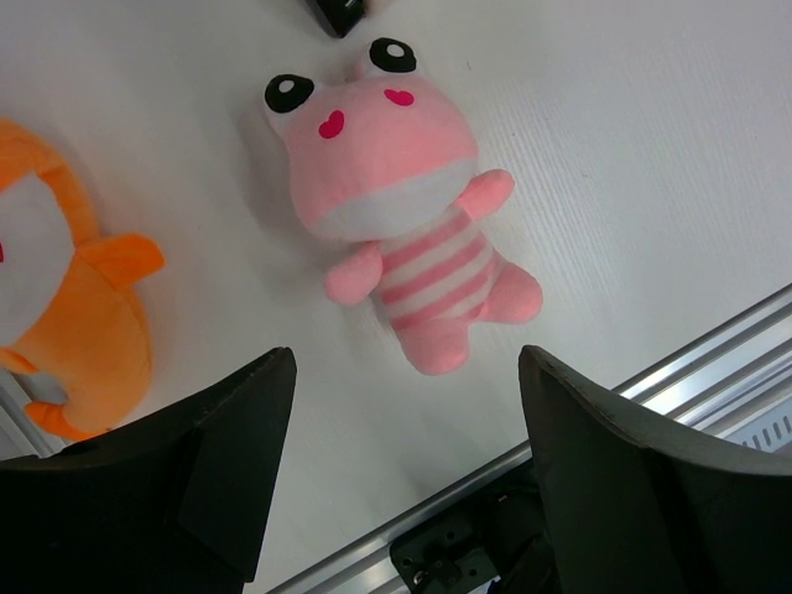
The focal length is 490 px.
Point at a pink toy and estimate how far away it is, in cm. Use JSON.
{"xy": [384, 151], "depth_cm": 24.9}
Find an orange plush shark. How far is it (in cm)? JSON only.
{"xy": [72, 318], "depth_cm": 25.2}
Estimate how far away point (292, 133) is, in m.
0.266
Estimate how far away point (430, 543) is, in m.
0.381
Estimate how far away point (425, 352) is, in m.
0.287
